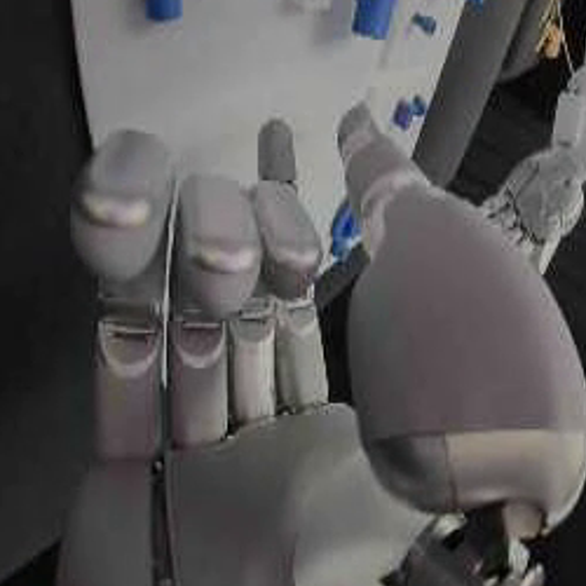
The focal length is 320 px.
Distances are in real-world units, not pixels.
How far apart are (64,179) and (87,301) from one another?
0.07 meters

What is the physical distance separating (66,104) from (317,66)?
0.15 meters

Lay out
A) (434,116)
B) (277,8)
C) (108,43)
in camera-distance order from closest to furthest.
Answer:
(108,43)
(277,8)
(434,116)

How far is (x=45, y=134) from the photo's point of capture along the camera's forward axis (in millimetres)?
107

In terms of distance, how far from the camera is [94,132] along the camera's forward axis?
0.396 ft

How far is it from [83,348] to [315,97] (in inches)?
8.53

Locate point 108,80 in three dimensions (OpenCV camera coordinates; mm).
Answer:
(-83, -70, 111)

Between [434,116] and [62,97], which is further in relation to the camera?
[434,116]

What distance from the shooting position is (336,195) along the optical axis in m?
0.32

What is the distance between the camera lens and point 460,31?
30.7 cm

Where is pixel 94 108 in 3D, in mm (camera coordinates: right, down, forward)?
(-90, -61, 114)

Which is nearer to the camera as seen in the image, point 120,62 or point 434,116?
point 120,62

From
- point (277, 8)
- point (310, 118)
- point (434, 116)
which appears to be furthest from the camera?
point (434, 116)

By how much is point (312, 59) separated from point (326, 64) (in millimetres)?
16

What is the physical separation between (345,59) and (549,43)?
2057 millimetres

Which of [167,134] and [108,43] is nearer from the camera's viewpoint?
[108,43]

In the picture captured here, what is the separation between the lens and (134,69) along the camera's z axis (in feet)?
0.38

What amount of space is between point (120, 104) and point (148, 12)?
0.04 meters

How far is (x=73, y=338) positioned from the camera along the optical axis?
182mm

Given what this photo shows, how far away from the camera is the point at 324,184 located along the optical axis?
0.28m

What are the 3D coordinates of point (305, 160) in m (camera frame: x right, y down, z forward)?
(0.010, -0.085, 0.241)

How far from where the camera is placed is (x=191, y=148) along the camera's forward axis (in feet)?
0.54

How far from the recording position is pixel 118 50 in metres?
0.11
